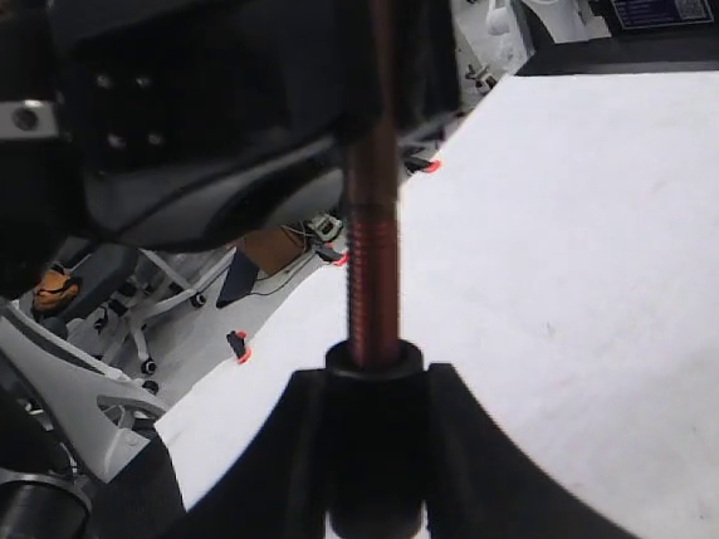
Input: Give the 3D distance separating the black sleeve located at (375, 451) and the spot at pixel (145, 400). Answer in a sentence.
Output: The direct distance between the black sleeve located at (375, 451) and the spot at pixel (145, 400) works out to 1.116 metres.
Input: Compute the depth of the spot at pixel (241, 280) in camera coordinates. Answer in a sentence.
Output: Along the camera's viewing axis, the spot at pixel (241, 280) is 2.790 metres out.
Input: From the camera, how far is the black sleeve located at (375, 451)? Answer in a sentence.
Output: The black sleeve located at (375, 451) sits 0.105 metres from the camera.
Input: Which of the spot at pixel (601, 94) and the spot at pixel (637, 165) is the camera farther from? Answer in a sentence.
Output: Of the spot at pixel (601, 94) and the spot at pixel (637, 165), the one farther from the camera is the spot at pixel (601, 94).
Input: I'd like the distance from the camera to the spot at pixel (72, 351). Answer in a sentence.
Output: The depth of the spot at pixel (72, 351) is 1.154 metres.
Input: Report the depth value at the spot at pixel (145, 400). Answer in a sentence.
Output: The spot at pixel (145, 400) sits 1.132 metres from the camera.
